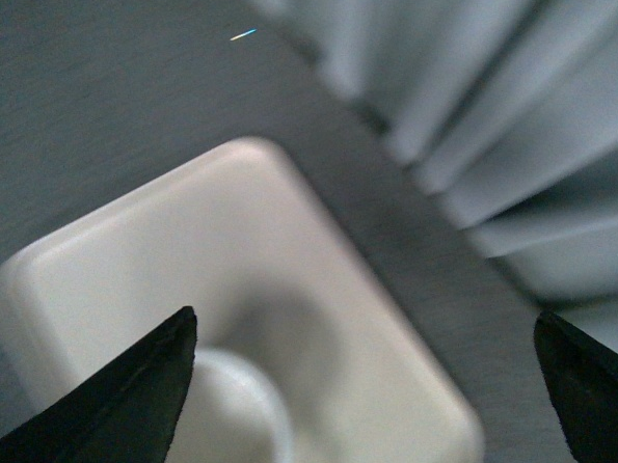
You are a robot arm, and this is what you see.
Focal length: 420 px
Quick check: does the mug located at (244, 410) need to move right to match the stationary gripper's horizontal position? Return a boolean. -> True
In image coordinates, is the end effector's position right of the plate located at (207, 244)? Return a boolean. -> True
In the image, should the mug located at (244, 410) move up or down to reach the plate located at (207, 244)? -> Up
